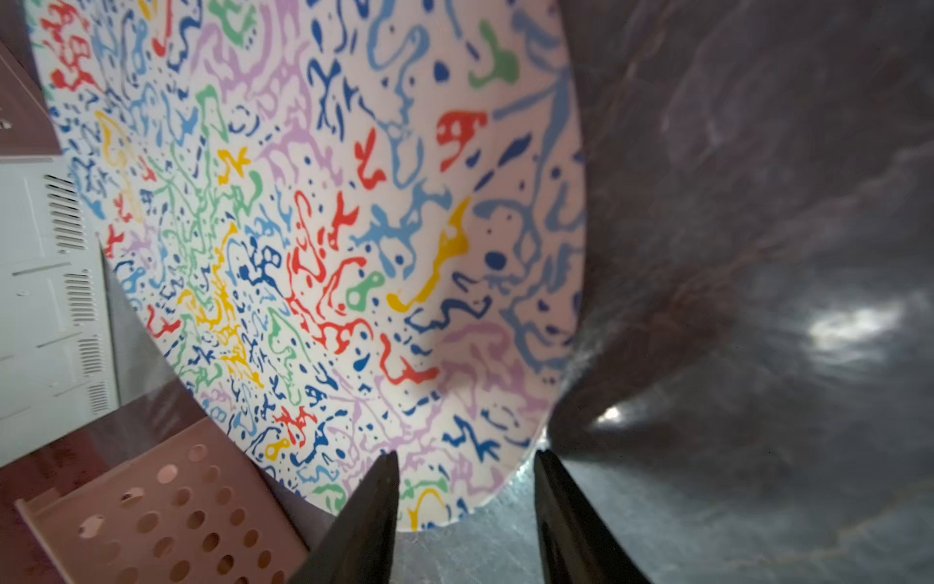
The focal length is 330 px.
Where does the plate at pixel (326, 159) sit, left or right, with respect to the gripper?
left
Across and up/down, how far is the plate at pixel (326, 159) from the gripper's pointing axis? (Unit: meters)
0.04 to the left, 0.08 up
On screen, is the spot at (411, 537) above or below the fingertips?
below
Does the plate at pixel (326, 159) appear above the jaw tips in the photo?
yes
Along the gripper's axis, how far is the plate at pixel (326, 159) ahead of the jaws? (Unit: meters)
0.04
